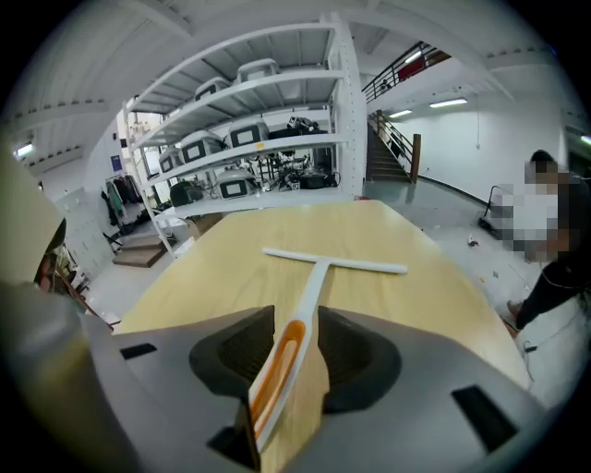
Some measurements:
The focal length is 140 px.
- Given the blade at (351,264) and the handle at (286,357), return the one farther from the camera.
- The blade.
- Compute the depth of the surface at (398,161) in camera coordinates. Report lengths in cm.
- 312.7 cm.
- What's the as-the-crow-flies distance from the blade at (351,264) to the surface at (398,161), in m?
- 4.699 m.
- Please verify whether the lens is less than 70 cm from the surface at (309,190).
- No.
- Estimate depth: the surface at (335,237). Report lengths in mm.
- 286 mm.
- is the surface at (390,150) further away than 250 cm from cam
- Yes.
